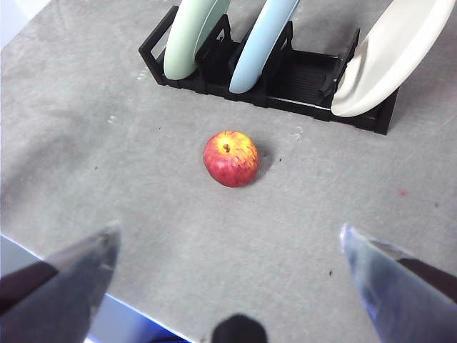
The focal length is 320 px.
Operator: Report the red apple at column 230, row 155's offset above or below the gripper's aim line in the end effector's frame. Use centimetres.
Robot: 5.7 centimetres down
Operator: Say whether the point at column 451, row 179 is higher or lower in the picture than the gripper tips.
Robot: higher
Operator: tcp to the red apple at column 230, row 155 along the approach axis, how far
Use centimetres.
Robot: 27.0 centimetres
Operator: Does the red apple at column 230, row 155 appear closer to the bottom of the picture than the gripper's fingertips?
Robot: no
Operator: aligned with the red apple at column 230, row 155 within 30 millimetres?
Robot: no
